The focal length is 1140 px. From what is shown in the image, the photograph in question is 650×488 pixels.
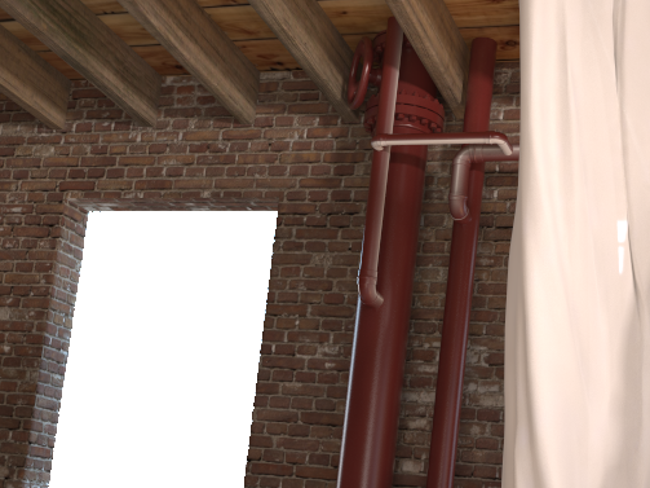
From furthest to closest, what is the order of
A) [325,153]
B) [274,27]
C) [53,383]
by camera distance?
1. [53,383]
2. [325,153]
3. [274,27]

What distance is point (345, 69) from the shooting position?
573cm

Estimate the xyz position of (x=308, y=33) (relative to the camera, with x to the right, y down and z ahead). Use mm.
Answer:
(-74, -935, 5320)

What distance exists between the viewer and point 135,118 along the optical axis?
6.29 m

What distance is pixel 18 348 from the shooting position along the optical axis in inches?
248

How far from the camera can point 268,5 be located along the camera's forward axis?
4954 mm

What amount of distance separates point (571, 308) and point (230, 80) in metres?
4.45

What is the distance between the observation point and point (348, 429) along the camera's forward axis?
16.8ft

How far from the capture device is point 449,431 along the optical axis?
500 cm

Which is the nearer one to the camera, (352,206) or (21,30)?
(352,206)

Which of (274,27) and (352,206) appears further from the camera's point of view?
(352,206)

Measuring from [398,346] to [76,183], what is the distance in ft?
7.36

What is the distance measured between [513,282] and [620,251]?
0.16 metres

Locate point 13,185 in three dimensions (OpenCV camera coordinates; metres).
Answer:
(-1.74, -0.31, 6.62)

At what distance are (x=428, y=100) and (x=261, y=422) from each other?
1.75m

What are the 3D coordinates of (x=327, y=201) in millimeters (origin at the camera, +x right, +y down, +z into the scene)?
(14, -209, 5836)

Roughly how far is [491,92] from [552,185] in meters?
3.88

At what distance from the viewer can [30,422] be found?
6141 mm

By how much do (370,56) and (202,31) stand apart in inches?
32.4

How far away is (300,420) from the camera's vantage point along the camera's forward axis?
18.2 ft

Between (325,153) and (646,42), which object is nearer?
(646,42)

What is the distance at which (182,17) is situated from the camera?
547 centimetres

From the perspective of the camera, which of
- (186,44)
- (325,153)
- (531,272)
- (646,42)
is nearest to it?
(531,272)
